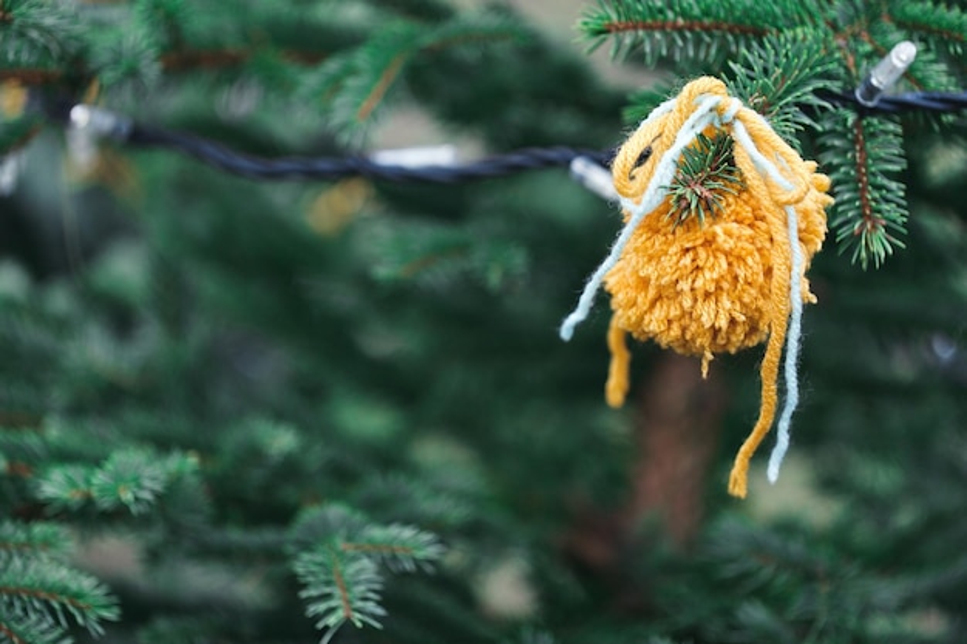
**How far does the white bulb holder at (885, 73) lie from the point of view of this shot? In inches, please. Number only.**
16.6

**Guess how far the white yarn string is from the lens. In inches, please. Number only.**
15.8

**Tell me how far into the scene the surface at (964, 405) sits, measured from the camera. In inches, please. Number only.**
25.0

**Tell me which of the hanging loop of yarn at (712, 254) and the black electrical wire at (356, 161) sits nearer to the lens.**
hanging loop of yarn

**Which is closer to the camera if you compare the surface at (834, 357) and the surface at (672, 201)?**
surface at (672, 201)

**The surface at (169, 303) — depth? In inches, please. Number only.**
25.7

